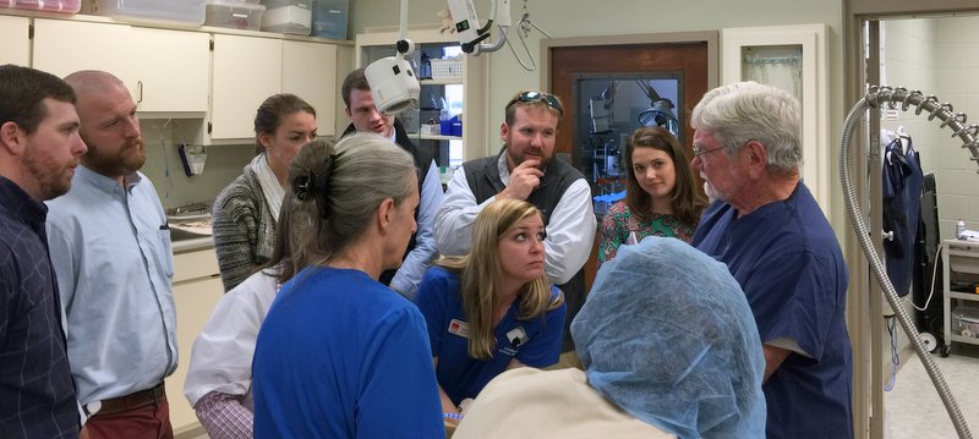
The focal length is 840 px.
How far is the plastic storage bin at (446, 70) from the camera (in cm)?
452.0
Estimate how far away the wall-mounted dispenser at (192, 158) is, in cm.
451.6
